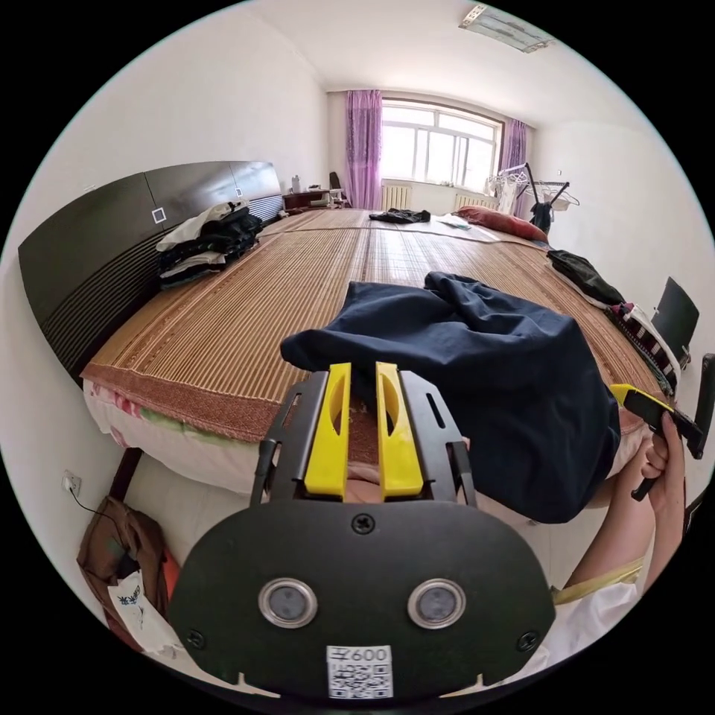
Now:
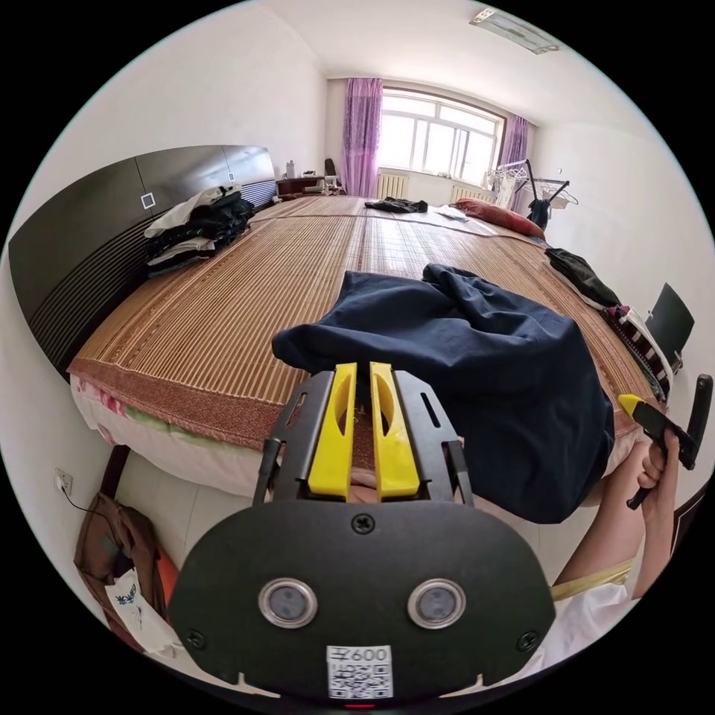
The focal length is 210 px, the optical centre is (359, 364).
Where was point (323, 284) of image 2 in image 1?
[329, 294]
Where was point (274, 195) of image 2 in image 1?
[281, 210]
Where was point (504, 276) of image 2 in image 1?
[506, 281]
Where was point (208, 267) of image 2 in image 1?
[220, 280]
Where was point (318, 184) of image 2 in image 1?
[323, 197]
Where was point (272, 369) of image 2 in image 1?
[281, 372]
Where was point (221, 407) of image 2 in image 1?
[233, 408]
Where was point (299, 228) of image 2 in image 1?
[306, 241]
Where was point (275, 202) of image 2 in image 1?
[282, 217]
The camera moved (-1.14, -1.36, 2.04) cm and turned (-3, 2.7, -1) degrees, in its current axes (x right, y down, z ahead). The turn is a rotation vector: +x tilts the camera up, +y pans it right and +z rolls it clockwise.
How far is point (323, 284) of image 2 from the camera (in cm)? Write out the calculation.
In image 1: (329, 294)
Lens distortion: small
With the camera's turn undone = (329, 294) rotated by (3, -2.7, 1) degrees = (320, 280)
Disparity in y = 280 - 284 = -4 px, too small to triangulate
Depth ~ 50.7 cm
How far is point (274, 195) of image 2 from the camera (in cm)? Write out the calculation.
In image 1: (281, 210)
Lens distortion: too large to triangulate
Depth ~ 180.6 cm
